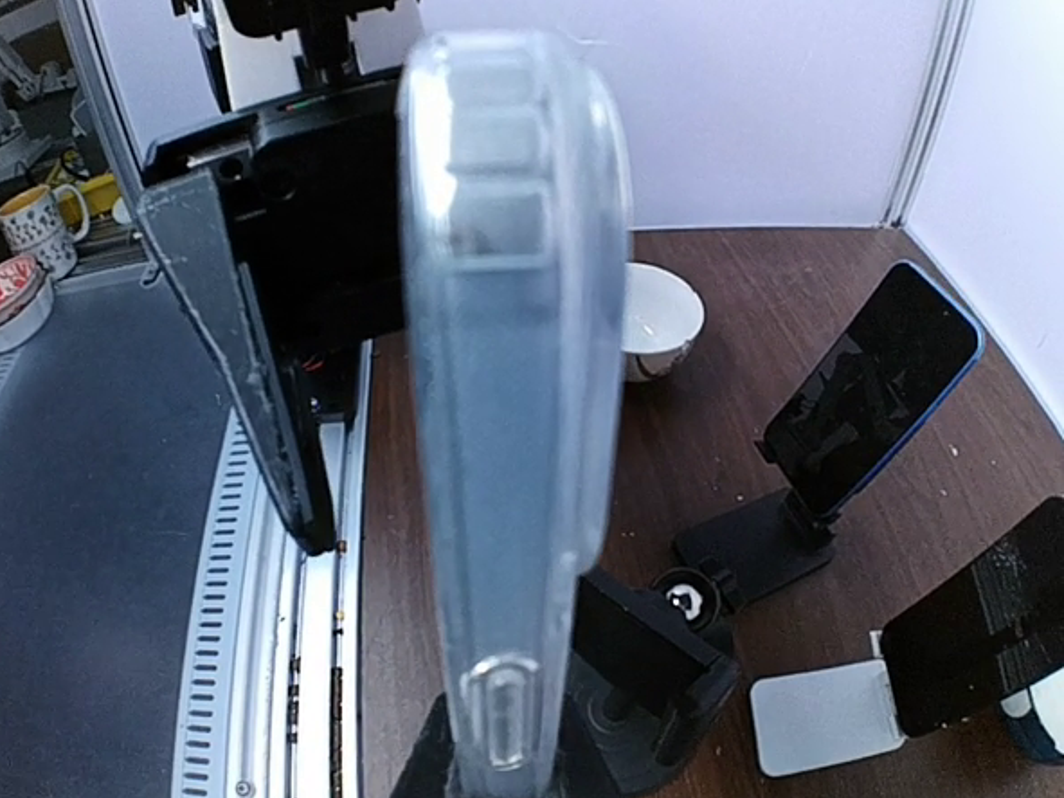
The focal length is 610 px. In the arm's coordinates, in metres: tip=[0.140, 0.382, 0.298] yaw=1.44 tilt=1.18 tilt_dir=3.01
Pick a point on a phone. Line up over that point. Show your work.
Phone: pixel (910, 343)
Spot straight below the gripper: (506, 719)
Offset right in the picture ~ 0.216 m
Offset up in the picture ~ 0.181 m
Picture right, in the arm's axes = (cos(yaw), sin(yaw)) = (cos(1.44), sin(1.44)) = (0.130, 0.991)
Picture up, in the arm's axes = (-sin(yaw), cos(yaw)) = (-0.991, 0.130)
Move = offset right * picture right + offset up * picture up = 0.216 * (0.130, 0.991) + 0.181 * (-0.991, 0.130) = (-0.151, 0.238) m
Goal = tip + move = (0.140, 0.382) + (-0.151, 0.238) = (-0.011, 0.620) m
Distance to move = sqrt((-0.151)**2 + 0.238**2) = 0.282 m
Already lined up (within 0.02 m)? 0.282 >= 0.02, so no
